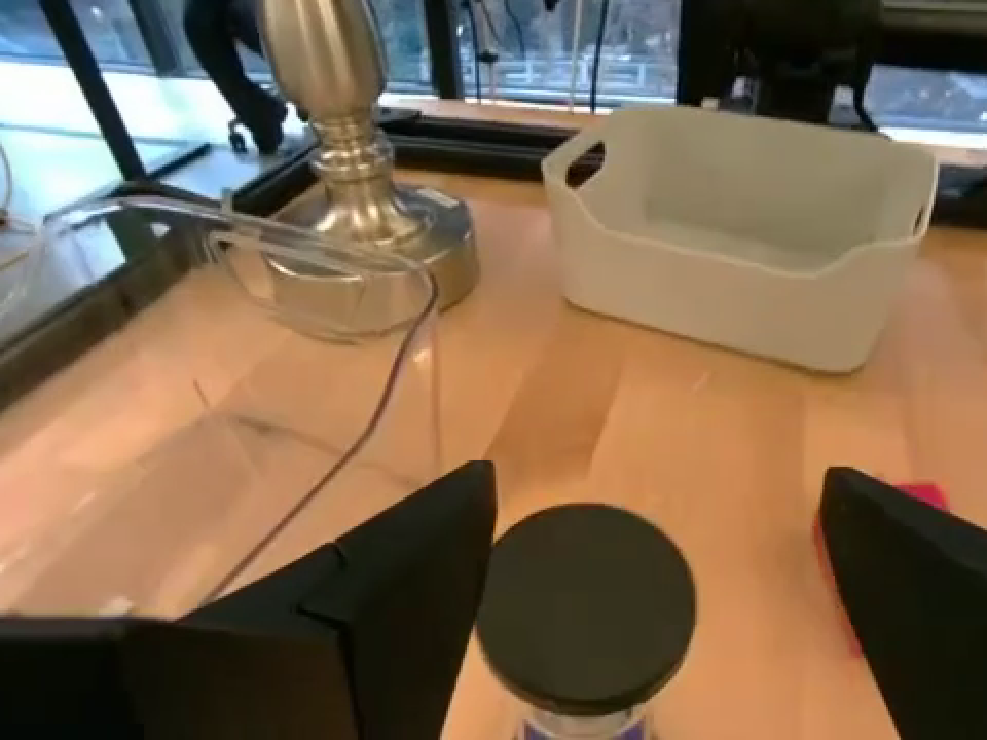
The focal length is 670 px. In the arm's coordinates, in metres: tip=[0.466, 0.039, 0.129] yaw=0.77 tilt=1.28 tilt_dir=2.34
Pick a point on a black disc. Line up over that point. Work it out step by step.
Black disc: at (591, 599)
Spot straight below the gripper: (642, 623)
Gap right in the picture: about -0.010 m
Gap up in the picture: about 0.006 m
Picture right, in the arm's axes = (cos(yaw), sin(yaw)) = (cos(0.77), sin(0.77)) = (0.718, 0.696)
Picture up, in the arm's axes = (-sin(yaw), cos(yaw)) = (-0.696, 0.718)
Move = gap right * picture right + gap up * picture up = -0.010 * (0.718, 0.696) + 0.006 * (-0.696, 0.718) = (-0.011, -0.003) m
Target = tip + move = (0.466, 0.039) + (-0.011, -0.003) = (0.455, 0.036) m
Distance to move = sqrt((-0.011)^2 + (-0.003)^2) = 0.011 m
Lined up to begin with (within 0.02 m)? 0.011 < 0.02, so yes
